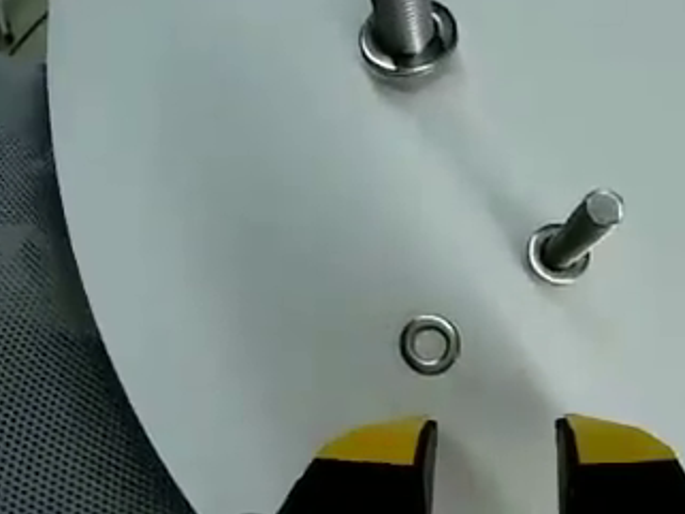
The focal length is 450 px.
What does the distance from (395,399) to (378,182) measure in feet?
0.243

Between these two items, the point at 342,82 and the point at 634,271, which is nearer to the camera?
the point at 634,271

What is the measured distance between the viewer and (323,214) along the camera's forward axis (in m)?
0.159

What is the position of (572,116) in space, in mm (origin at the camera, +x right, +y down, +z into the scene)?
(81, -51, 141)

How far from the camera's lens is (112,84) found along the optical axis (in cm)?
20.9

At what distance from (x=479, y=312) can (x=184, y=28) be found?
7.66 inches

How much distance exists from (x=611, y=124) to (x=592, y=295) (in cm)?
6.4

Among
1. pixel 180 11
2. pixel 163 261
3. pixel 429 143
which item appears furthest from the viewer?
pixel 180 11

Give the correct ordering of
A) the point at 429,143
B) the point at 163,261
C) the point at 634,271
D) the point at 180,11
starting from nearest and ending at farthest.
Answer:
the point at 634,271
the point at 429,143
the point at 163,261
the point at 180,11

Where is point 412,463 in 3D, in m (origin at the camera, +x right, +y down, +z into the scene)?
(0.012, 0.043, 0.085)

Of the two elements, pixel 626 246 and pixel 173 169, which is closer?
pixel 626 246

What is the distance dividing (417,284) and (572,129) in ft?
0.258

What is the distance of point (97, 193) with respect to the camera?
19.5cm

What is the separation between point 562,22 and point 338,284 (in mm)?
136

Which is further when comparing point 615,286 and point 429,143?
point 429,143

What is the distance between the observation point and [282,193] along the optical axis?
0.166m

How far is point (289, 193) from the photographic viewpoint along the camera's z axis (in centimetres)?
16.5

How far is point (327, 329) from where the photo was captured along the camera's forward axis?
0.152 m

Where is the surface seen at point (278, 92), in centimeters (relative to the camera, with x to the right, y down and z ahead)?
(-2.9, -6.5, 17.5)

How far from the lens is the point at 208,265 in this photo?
0.555ft

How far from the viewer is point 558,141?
0.462ft

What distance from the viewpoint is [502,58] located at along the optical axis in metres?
0.152

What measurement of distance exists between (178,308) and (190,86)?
3.83 inches
